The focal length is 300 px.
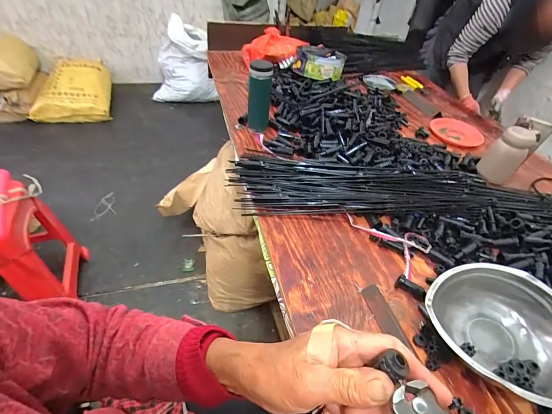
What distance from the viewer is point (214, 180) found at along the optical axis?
116.3 centimetres

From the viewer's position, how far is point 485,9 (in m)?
1.516

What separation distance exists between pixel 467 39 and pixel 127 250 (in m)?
2.088

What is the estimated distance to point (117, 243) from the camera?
1601 mm

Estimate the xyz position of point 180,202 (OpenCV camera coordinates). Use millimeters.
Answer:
(-470, -24, 1496)

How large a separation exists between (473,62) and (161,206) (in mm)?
1968

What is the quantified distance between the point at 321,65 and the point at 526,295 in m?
0.959

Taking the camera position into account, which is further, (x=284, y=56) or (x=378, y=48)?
(x=378, y=48)

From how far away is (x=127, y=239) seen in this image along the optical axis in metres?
1.617

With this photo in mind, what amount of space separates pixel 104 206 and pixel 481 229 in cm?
178.2

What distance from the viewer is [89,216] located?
1.637 metres

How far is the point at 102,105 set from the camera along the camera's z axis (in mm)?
2399

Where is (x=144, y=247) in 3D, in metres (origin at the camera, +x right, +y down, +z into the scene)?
(-0.693, 0.210, 1.595)

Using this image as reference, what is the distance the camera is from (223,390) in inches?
10.62

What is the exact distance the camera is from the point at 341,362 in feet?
0.755

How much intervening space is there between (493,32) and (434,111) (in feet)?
2.616

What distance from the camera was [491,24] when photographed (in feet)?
4.983

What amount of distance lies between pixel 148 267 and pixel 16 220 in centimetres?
62.7

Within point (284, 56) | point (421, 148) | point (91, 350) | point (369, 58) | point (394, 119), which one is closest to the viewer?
point (91, 350)

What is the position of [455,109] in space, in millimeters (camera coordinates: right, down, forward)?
(721, -391, 1214)

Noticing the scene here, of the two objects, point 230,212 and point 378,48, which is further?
point 378,48

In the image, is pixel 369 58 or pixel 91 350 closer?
pixel 91 350

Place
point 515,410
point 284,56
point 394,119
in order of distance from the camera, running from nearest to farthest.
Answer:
point 515,410
point 394,119
point 284,56
